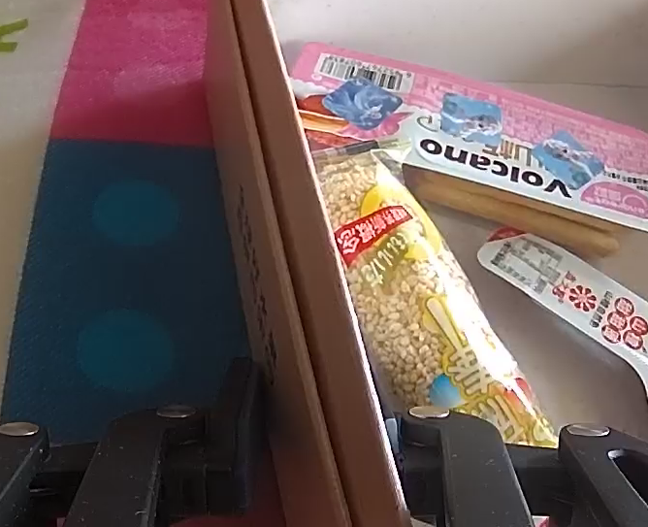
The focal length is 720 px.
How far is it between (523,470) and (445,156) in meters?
0.12

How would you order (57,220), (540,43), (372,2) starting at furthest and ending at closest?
(540,43), (372,2), (57,220)

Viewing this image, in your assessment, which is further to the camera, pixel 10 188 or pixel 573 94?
pixel 573 94

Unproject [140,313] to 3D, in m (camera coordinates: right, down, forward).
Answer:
(-0.046, 0.013, 0.178)

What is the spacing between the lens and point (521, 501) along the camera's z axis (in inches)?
3.18

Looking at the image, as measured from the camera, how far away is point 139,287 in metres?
0.18

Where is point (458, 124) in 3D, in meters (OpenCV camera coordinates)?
(0.040, -0.041, 0.210)

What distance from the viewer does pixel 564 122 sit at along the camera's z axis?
220mm

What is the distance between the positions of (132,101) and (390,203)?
95mm

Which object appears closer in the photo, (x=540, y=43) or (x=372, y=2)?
(x=372, y=2)

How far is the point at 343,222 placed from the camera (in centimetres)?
17.4

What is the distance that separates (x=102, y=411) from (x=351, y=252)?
0.227ft

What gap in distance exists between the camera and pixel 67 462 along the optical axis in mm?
90

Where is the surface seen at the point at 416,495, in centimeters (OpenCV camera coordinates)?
(1.3, 3.2, 9.6)

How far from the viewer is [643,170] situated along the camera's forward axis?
0.21m

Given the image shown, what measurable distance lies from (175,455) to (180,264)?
3.86 inches

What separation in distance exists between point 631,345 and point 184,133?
0.14m

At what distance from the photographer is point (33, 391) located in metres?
0.16

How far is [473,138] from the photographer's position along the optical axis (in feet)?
0.68

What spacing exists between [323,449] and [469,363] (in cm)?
6.0

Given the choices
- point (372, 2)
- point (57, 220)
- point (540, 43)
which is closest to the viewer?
point (57, 220)

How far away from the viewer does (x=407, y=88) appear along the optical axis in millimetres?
216
